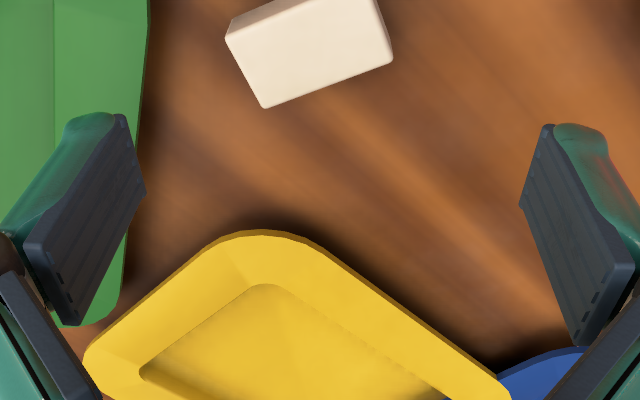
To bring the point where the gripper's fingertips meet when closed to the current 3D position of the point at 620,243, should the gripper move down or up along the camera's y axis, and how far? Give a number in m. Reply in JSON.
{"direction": "down", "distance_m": 0.018}

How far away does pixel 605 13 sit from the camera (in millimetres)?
190

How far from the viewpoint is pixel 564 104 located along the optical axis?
0.213m

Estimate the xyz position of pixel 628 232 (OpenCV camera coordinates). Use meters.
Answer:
(0.055, 0.006, 0.098)

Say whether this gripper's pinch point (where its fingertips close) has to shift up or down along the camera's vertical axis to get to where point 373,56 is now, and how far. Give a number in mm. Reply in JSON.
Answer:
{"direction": "up", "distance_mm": 37}

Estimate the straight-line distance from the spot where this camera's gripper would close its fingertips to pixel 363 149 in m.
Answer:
0.094

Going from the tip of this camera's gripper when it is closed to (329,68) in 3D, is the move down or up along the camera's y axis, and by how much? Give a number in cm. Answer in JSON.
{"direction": "up", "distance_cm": 3.4}

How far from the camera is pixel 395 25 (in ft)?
0.639

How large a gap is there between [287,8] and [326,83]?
2.8cm

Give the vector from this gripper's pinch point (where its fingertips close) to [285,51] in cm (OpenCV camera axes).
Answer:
(-1.4, -3.9, 4.7)

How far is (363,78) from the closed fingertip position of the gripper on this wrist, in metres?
0.082

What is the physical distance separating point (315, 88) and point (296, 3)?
0.096 ft

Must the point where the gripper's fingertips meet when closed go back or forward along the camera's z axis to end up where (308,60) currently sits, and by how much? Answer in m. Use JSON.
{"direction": "forward", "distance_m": 0.049}

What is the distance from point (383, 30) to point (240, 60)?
0.160 feet

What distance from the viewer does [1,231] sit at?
0.329 ft

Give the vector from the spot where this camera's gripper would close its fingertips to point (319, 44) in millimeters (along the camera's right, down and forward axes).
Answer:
(-3, -41, 45)

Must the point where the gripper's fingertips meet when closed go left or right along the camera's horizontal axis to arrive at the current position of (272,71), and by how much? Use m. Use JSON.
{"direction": "left", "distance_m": 0.019}

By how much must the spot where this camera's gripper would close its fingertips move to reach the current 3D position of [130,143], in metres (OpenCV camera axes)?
(-0.048, -0.003, -0.004)

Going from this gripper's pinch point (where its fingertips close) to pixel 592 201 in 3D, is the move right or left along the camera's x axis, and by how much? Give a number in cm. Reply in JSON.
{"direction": "right", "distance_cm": 4.9}

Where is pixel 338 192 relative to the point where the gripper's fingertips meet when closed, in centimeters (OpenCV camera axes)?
(0.6, 0.7, 10.7)
